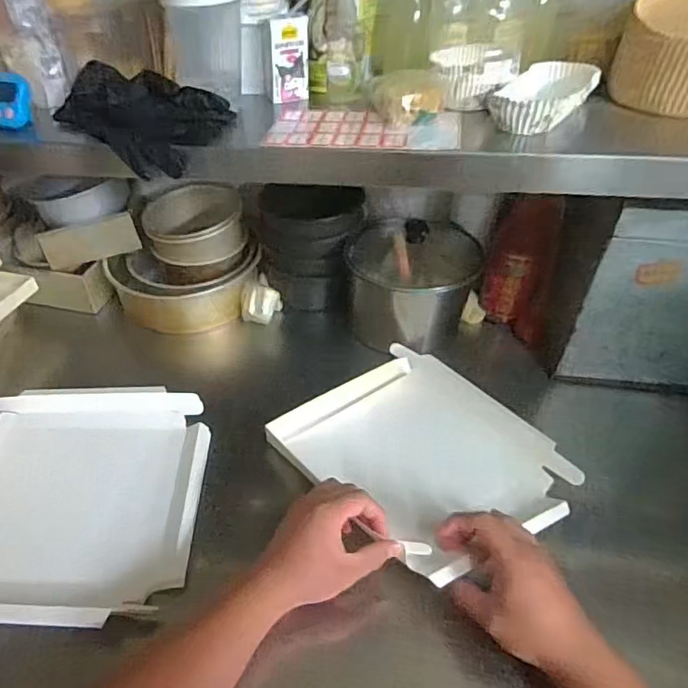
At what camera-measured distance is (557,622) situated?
0.457m

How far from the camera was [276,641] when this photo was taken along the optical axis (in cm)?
52.6

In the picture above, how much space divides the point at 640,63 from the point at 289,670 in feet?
2.332

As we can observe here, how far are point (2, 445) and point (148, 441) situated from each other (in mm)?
189

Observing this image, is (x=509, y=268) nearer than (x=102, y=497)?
No

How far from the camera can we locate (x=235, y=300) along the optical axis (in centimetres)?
86.0

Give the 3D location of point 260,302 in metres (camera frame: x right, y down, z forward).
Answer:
(-0.134, -0.060, 0.832)

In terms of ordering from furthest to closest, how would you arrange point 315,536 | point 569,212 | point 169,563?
point 569,212, point 169,563, point 315,536

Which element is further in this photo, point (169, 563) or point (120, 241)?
point (120, 241)

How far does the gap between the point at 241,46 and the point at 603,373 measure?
61.3cm

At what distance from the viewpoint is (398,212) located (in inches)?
35.29

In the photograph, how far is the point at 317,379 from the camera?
938 millimetres

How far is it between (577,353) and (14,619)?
2.387 feet

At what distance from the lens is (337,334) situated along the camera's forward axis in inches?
36.54

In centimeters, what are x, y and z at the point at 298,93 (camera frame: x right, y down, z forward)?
(-6.4, -30.9, 70.5)

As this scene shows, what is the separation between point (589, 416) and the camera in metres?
0.788

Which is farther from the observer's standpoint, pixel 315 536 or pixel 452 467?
pixel 452 467

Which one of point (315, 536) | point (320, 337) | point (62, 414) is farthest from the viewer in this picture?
point (320, 337)

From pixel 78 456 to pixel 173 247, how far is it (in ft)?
1.269

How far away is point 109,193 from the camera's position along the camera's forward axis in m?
0.809

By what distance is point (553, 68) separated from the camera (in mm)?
684

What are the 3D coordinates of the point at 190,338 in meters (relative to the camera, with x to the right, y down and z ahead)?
(-0.259, -0.006, 0.873)

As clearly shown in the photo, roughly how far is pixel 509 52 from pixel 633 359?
15.74 inches
